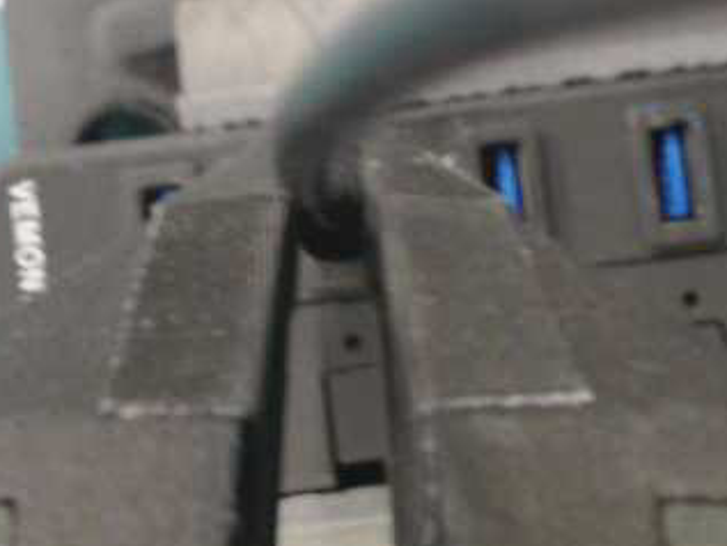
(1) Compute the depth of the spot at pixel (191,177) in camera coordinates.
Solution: around 0.182 m
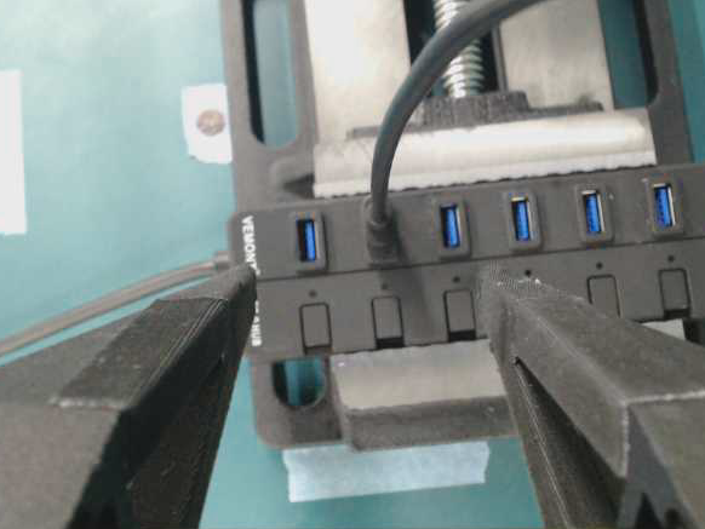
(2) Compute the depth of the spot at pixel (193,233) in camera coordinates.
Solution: around 0.287 m
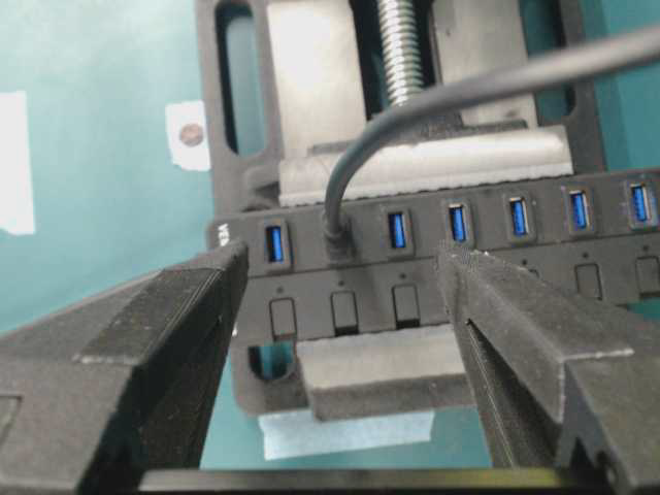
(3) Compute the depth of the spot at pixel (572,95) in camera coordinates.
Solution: around 0.280 m
